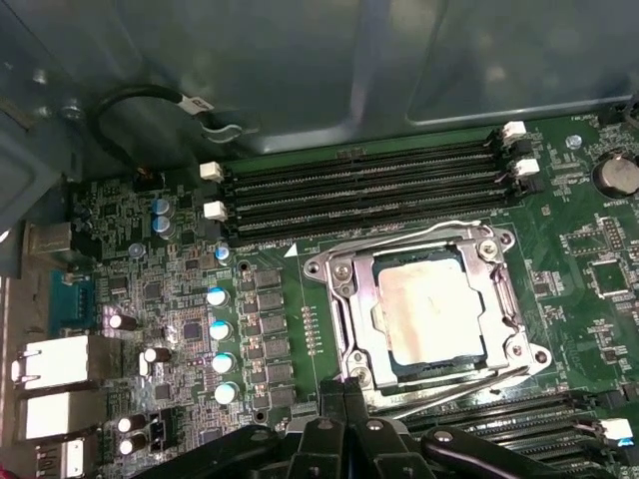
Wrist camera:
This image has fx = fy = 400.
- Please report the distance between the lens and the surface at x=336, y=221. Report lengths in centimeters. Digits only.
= 19.2
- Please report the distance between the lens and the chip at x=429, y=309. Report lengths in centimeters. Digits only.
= 17.4
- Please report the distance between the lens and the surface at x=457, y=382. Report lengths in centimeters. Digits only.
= 17.1
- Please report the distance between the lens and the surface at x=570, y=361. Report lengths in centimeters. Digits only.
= 17.6
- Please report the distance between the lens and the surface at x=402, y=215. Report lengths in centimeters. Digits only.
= 19.3
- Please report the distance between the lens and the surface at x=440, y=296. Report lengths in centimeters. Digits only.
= 17.6
